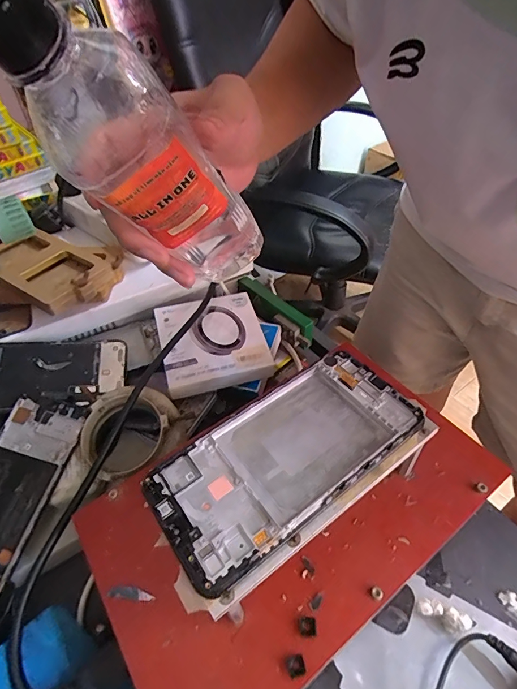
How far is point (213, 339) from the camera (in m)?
0.39
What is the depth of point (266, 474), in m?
0.22
